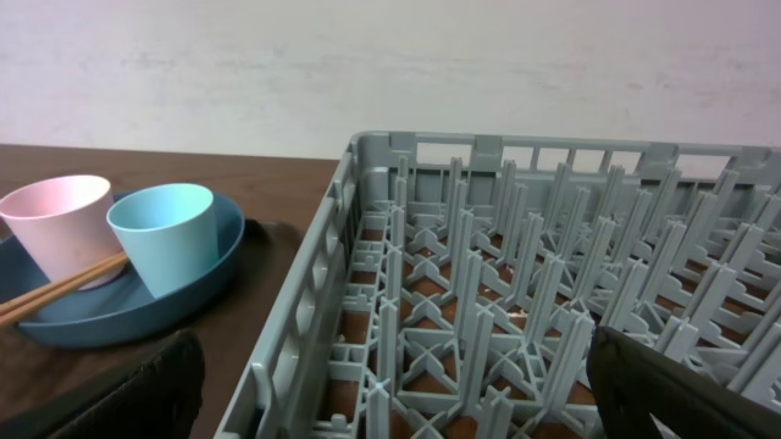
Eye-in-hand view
> Where, left or right, would the light blue cup be in a left-right mirrored copy of the picture?
[a] right
[b] left
[a]
> If the light blue cup slid sideways at a constant speed, which way, left or right, would get it out of the photo later?
[a] left
[b] right
[b]
